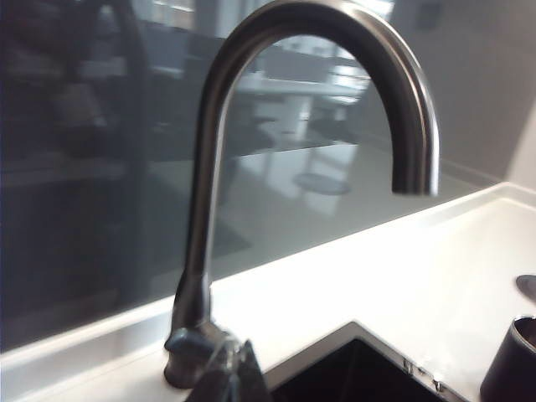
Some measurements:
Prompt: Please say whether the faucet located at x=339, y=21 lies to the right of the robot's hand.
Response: Yes

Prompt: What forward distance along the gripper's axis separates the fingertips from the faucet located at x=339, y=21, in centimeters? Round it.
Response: Moving straight along its axis, the tool tip reaches the level of the faucet located at x=339, y=21 after 17 cm.

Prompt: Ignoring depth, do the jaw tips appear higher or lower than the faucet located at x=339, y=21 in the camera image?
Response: In the camera image, the jaw tips appear lower than the faucet located at x=339, y=21.

